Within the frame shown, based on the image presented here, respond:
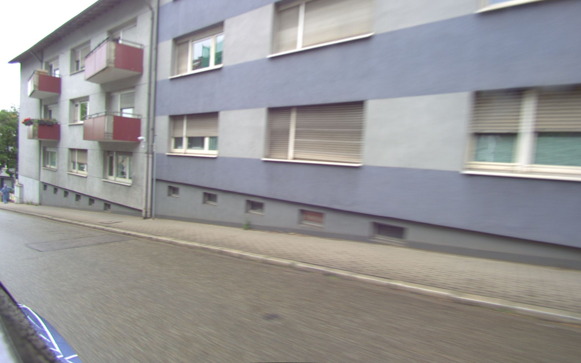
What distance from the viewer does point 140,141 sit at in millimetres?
11299

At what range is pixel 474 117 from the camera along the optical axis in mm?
5530

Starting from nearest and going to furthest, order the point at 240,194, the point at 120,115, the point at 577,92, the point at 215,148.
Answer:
the point at 577,92, the point at 240,194, the point at 215,148, the point at 120,115

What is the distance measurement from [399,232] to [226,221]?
5.31 m

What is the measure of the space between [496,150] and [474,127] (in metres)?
0.54

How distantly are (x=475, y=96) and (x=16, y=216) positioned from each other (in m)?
21.8

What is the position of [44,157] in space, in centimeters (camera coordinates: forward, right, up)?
(2096, -1677, 154)

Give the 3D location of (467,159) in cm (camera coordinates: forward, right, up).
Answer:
(551, 332, 37)

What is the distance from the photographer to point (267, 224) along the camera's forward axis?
850cm

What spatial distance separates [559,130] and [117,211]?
15343 mm

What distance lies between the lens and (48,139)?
60.0 ft

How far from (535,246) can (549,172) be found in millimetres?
1202

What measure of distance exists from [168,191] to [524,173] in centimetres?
1083

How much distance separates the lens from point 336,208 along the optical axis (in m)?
7.08

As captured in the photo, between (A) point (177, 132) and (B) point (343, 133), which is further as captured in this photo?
(A) point (177, 132)

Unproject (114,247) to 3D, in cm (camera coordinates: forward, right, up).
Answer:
(1193, -677, -256)

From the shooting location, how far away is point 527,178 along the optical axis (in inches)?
197

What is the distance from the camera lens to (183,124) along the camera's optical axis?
11066 mm

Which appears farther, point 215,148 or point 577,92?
point 215,148

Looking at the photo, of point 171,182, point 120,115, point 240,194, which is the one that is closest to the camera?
point 240,194

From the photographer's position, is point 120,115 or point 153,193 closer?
point 153,193

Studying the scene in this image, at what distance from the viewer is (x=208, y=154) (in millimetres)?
10312

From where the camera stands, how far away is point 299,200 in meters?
7.73
